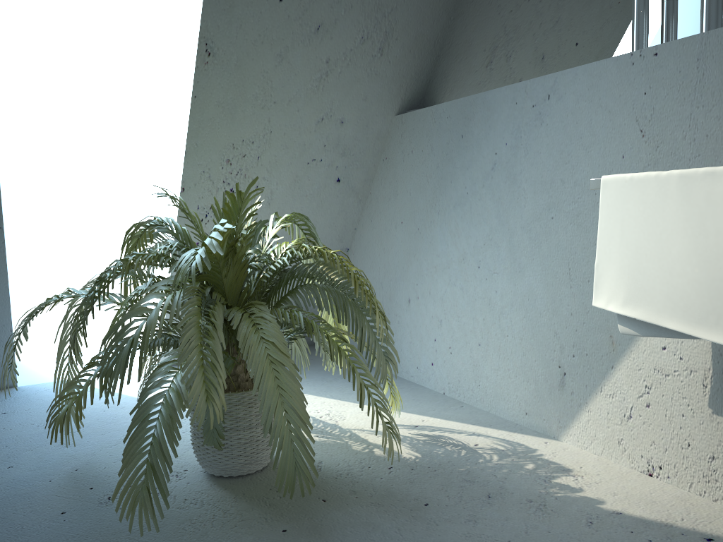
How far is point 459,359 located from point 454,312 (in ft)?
0.63

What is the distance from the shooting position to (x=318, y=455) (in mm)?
2054

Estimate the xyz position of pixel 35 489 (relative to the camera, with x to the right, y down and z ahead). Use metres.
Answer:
(-0.97, 0.65, 1.85)

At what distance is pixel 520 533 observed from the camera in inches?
60.1

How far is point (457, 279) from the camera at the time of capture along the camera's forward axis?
2.56m

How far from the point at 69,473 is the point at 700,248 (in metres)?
1.90

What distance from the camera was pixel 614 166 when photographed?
1861mm

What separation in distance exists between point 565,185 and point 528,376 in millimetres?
690

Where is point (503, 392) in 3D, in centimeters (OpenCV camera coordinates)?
(54, 46, 236)

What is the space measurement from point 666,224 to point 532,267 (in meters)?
0.70

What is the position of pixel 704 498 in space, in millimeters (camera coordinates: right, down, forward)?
(922, 613, 1685)

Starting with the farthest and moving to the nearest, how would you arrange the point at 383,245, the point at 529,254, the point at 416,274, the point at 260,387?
1. the point at 383,245
2. the point at 416,274
3. the point at 529,254
4. the point at 260,387

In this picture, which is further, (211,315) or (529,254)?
(529,254)

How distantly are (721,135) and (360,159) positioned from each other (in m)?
1.67

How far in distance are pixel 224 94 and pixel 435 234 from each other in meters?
1.03

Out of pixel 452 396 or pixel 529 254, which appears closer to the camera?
pixel 529 254

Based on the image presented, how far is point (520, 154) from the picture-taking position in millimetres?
2195

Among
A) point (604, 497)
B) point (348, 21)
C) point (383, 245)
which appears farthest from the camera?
point (383, 245)

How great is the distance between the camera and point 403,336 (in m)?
2.95

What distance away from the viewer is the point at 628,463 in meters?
1.89

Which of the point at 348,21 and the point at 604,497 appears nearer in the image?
the point at 604,497

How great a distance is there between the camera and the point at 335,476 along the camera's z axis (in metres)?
1.89

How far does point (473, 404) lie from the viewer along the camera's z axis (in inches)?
99.3
